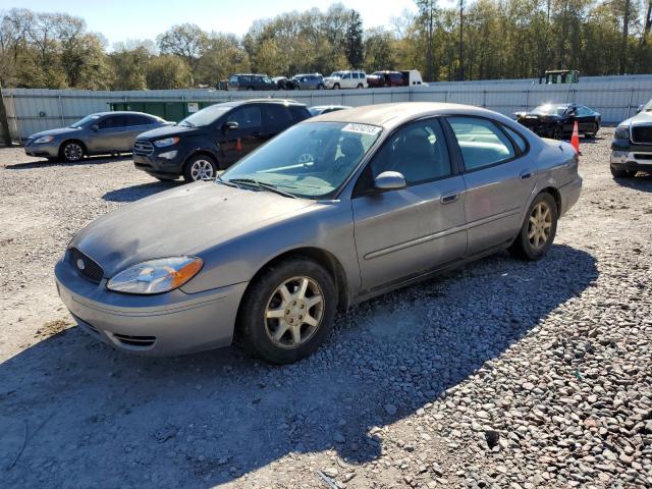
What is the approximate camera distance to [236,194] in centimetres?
390

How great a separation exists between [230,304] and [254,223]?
538 millimetres

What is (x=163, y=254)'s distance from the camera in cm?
315

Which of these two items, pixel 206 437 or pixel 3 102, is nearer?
pixel 206 437

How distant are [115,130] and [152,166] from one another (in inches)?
239

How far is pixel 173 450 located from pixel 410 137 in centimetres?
283

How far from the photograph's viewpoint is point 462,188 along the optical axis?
4340 millimetres

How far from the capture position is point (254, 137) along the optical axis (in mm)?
10852

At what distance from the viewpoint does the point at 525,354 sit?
3568mm

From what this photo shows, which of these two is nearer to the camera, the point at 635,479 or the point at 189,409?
the point at 635,479

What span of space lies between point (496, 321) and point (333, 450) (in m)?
1.95

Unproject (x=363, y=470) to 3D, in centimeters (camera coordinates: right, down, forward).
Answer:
(18, 110, 255)

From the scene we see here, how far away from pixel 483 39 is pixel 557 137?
62.2 meters

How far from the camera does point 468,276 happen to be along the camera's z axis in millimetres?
5031

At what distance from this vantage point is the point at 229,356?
3664 mm

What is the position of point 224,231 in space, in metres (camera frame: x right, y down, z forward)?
(-0.63, -0.08, 3.27)

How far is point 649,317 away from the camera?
4023 mm

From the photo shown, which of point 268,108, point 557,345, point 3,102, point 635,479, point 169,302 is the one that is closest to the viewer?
point 635,479

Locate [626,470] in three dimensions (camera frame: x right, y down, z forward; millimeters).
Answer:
(1439, 1083, 2506)

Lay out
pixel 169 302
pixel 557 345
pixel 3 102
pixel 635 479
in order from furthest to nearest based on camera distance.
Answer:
pixel 3 102, pixel 557 345, pixel 169 302, pixel 635 479

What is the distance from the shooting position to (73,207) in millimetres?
8797

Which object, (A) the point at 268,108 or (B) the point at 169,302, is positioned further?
(A) the point at 268,108

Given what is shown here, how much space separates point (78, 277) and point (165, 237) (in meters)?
0.66
